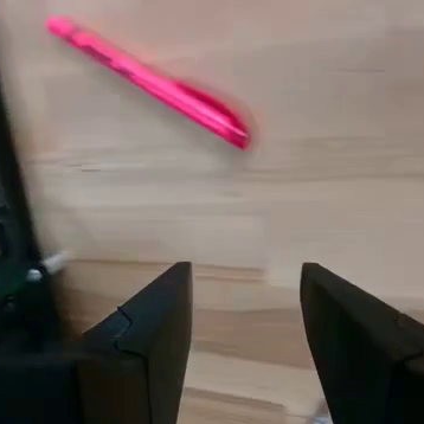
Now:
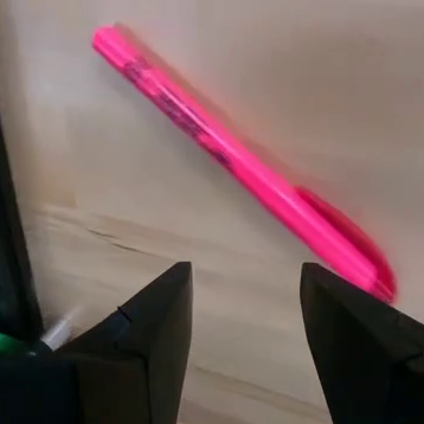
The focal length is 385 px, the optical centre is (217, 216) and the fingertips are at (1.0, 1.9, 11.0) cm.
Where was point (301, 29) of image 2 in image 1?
out of view
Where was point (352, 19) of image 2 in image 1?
out of view
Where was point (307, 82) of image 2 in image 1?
[165, 17]
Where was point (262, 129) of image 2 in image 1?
[151, 54]
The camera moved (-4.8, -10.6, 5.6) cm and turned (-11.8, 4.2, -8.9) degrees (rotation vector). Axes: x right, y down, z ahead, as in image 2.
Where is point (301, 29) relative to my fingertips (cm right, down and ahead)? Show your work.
Match in image 1: out of view, so can't triangulate
Estimated depth: about 11.1 cm
Right of the camera = (x - centre x) * depth / focal length = (301 - 217) * 11.1 / 385 = 2.4 cm
Down from the camera = (y - centre y) * depth / focal length = (29 - 216) * 11.1 / 385 = -5.4 cm
From the fingertips = (right, down, depth) - fingertips = (2.4, -5.4, 11.1) - (1.0, 1.9, 11.0) = (1.4, -7.3, 0.1) cm
Is that point where the fingertips would close? no
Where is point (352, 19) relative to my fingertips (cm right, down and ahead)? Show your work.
Match in image 1: out of view, so can't triangulate
Estimated depth: about 10.6 cm
Right of the camera = (x - centre x) * depth / focal length = (352 - 217) * 10.6 / 385 = 3.7 cm
Down from the camera = (y - centre y) * depth / focal length = (19 - 216) * 10.6 / 385 = -5.4 cm
From the fingertips = (right, down, depth) - fingertips = (3.7, -5.4, 10.6) - (1.0, 1.9, 11.0) = (2.7, -7.3, -0.4) cm
Is that point where the fingertips would close? no
